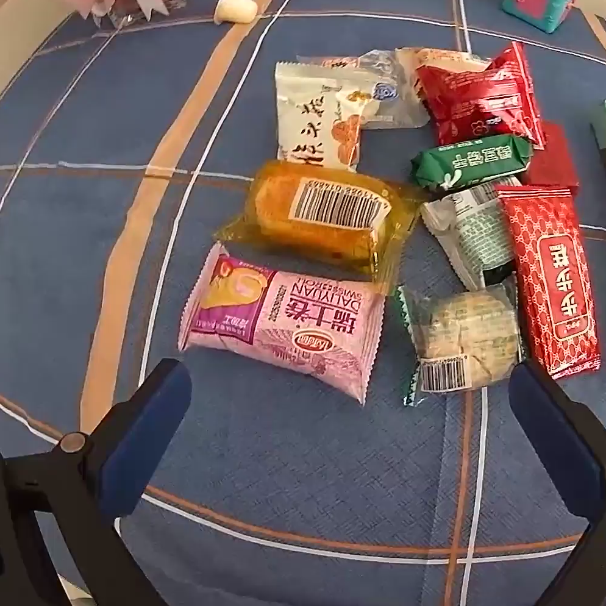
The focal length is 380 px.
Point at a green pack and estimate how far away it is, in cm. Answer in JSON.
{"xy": [468, 158], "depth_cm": 20.5}
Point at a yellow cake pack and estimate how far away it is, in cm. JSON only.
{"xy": [323, 216], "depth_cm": 18.5}
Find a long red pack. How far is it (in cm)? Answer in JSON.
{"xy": [554, 277], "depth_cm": 18.7}
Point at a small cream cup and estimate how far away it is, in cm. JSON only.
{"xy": [234, 7], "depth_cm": 31.4}
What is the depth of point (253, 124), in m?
0.27
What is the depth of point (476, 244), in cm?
19.8
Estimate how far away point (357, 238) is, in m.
0.18
